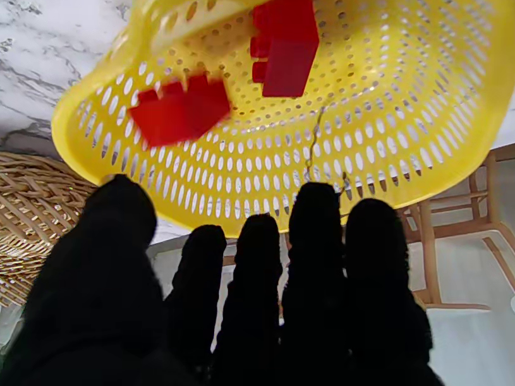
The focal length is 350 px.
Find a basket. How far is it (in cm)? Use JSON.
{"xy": [407, 91], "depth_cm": 18.6}
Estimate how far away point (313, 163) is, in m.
0.23
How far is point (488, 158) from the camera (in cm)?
59.8
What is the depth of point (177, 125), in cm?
16.8
